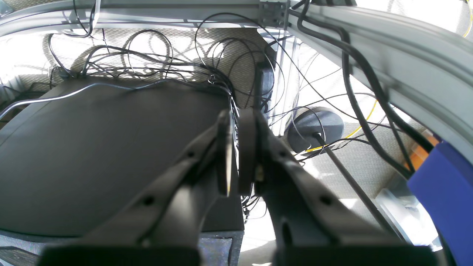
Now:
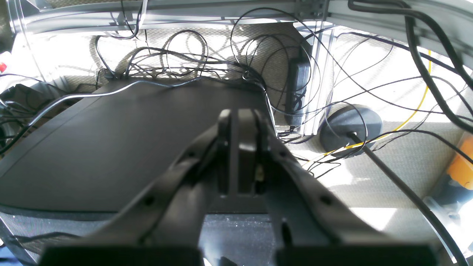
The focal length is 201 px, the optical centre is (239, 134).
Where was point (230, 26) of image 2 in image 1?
[194, 28]
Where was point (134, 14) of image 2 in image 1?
[87, 12]
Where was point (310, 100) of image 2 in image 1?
[275, 104]
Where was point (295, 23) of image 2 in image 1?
[258, 29]
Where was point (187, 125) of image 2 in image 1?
[145, 135]
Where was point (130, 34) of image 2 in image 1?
[84, 32]
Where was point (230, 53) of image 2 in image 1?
[196, 55]
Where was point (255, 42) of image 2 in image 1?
[222, 44]
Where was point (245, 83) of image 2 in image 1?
[210, 87]
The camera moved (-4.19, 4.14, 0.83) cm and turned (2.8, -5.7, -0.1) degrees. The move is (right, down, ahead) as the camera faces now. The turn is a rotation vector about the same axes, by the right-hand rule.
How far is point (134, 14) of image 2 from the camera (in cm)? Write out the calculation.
Match in image 1: (87, 12)
Lens distortion: small
Corrected for the turn = (87, 12) rotated by (-2.8, 5.7, 0.1) degrees = (120, 32)
Disparity in y = 32 − 14 = 18 px
Pixels from centre = 32 − 134 = -102 px
Depth = (focal length × move down − pixels from centre × move ahead) ÷ disparity = (201 × 4.14 − (-102) × 0.83) ÷ 18 = (832.14 − (-84.66)) ÷ 18 = 916.8 ÷ 18 = 50.9 cm
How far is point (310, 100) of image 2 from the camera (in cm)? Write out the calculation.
Match in image 1: (275, 104)
Lens distortion: small
Corrected for the turn = (275, 104) rotated by (-2.8, 5.7, 0.1) degrees = (296, 113)
Disparity in x = 296 − 310 = -14 px
Pixels from centre = 296 − 239 = 57 px
Depth = (focal length × move right − pixels from centre × move ahead) ÷ disparity = (201 × (-4.19) − 57 × 0.83) ÷ (-14) = (-842.19 − 47.31) ÷ (-14) = -889.5 ÷ (-14) = 63.5 cm
